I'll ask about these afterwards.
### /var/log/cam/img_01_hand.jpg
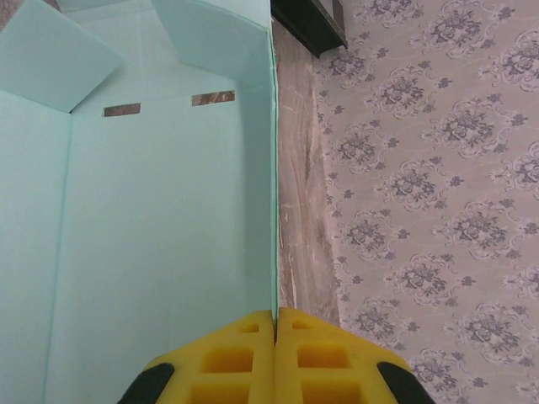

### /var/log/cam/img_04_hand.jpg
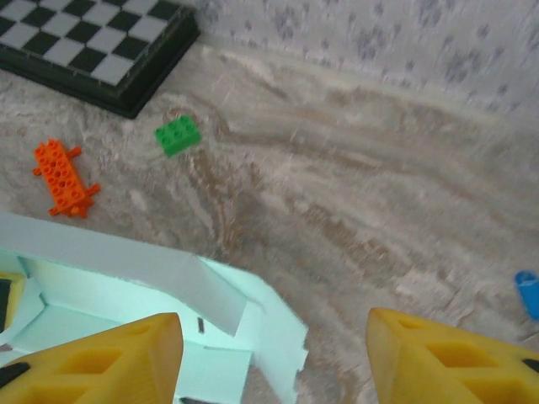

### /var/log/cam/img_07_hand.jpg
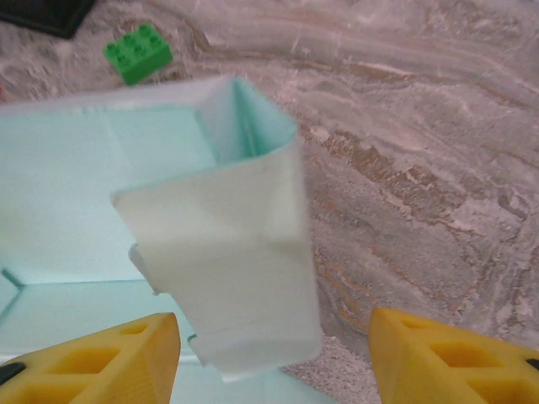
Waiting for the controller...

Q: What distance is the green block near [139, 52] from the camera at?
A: The depth is 27.6 cm.
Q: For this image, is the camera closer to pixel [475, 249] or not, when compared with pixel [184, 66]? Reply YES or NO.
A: YES.
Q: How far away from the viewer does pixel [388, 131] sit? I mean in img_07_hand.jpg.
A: It's 28.3 cm away.
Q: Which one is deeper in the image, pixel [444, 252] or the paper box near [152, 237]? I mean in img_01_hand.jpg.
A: Pixel [444, 252] is farther.
